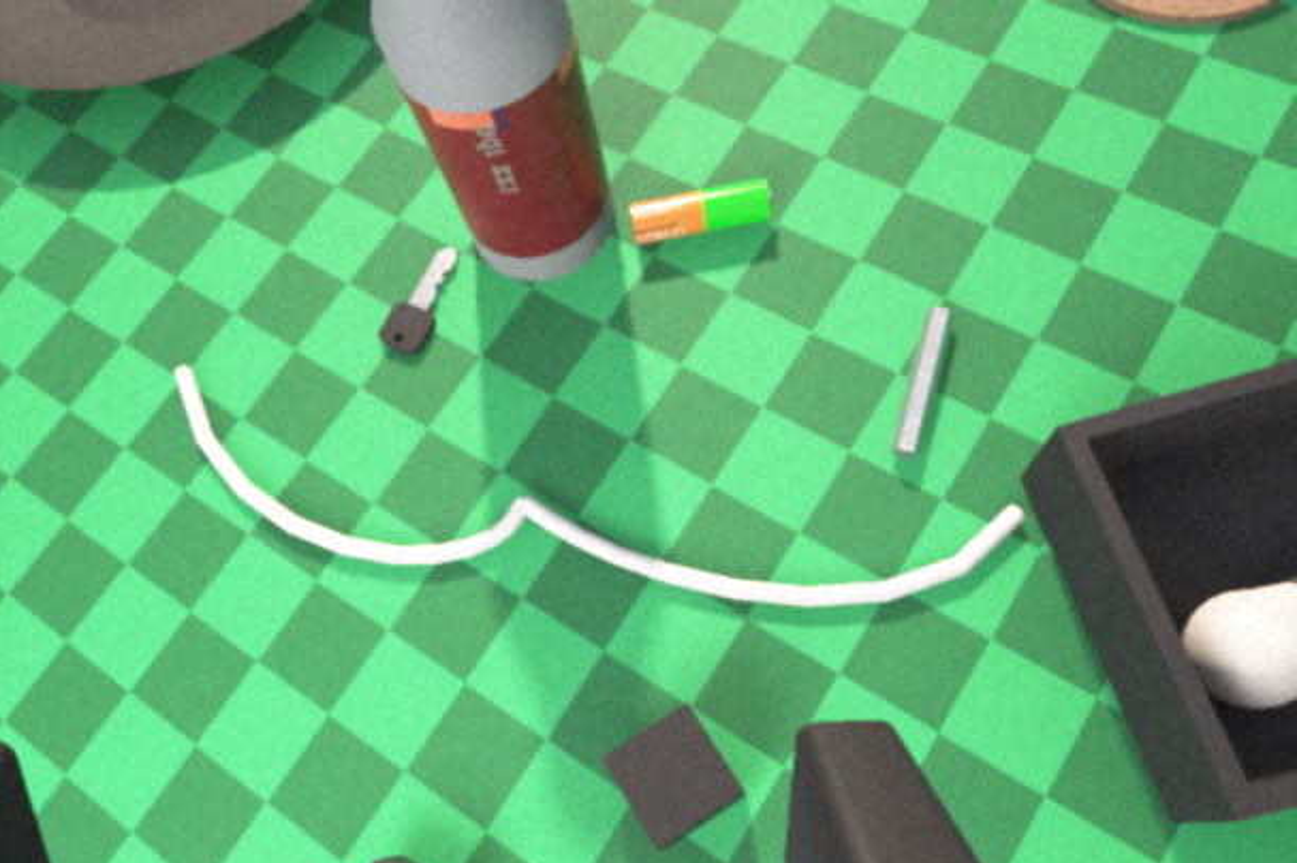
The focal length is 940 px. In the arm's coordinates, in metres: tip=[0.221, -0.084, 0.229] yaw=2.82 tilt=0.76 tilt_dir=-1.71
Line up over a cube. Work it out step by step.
Cube: at (674, 778)
Spot straight below the gripper: (653, 827)
Offset right in the image ≈ 0.006 m
Offset up in the image ≈ 0.013 m
Image right, in the arm's axes = (cos(yaw), sin(yaw)) = (cos(2.82), sin(2.82)) = (-0.949, 0.316)
Image up, in the arm's axes = (-sin(yaw), cos(yaw)) = (-0.316, -0.949)
Move = offset right × image right + offset up × image up = 0.006 × (-0.949, 0.316) + 0.013 × (-0.316, -0.949) = (-0.010, -0.010) m
New position = tip + move = (0.221, -0.084) + (-0.010, -0.010) = (0.211, -0.094) m
Distance to move = √((-0.010)² + (-0.010)²) = 0.014 m
Lined up before moving (within 0.02 m)? 0.014 < 0.02, so yes
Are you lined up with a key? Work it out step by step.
Key: at (417, 310)
Spot straight below the gripper: (653, 827)
Offset right in the image ≈ -0.085 m
Offset up in the image ≈ 0.188 m
Image right, in the arm's axes = (cos(yaw), sin(yaw)) = (cos(2.82), sin(2.82)) = (-0.949, 0.316)
Image up, in the arm's axes = (-sin(yaw), cos(yaw)) = (-0.316, -0.949)
Move = offset right × image right + offset up × image up = -0.085 × (-0.949, 0.316) + 0.188 × (-0.316, -0.949) = (0.021, -0.205) m
New position = tip + move = (0.221, -0.084) + (0.021, -0.205) = (0.242, -0.289) m
Distance to move = √(0.021² + (-0.205)²) = 0.206 m
Lined up (within 0.02 m)? 0.206 ≥ 0.02, so no
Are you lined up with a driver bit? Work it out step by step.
Driver bit: at (922, 383)
Spot straight below the gripper: (653, 827)
Offset right in the image ≈ 0.092 m
Offset up in the image ≈ 0.137 m
Image right, in the arm's axes = (cos(yaw), sin(yaw)) = (cos(2.82), sin(2.82)) = (-0.949, 0.316)
Image up, in the arm's axes = (-sin(yaw), cos(yaw)) = (-0.316, -0.949)
Move = offset right × image right + offset up × image up = 0.092 × (-0.949, 0.316) + 0.137 × (-0.316, -0.949) = (-0.131, -0.101) m
New position = tip + move = (0.221, -0.084) + (-0.131, -0.101) = (0.090, -0.185) m
Distance to move = √((-0.131)² + (-0.101)²) = 0.165 m
Lined up (within 0.02 m)? 0.165 ≥ 0.02, so no
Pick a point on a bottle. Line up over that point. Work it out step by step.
Bottle: at (505, 124)
Spot straight below the gripper: (653, 827)
Offset right in the image ≈ -0.031 m
Offset up in the image ≈ 0.198 m
Image right, in the arm's axes = (cos(yaw), sin(yaw)) = (cos(2.82), sin(2.82)) = (-0.949, 0.316)
Image up, in the arm's axes = (-sin(yaw), cos(yaw)) = (-0.316, -0.949)
Move = offset right × image right + offset up × image up = -0.031 × (-0.949, 0.316) + 0.198 × (-0.316, -0.949) = (-0.033, -0.198) m
New position = tip + move = (0.221, -0.084) + (-0.033, -0.198) = (0.188, -0.282) m
Distance to move = √((-0.033)² + (-0.198)²) = 0.201 m
Lined up before moving (within 0.02 m)? 0.201 ≥ 0.02, so no
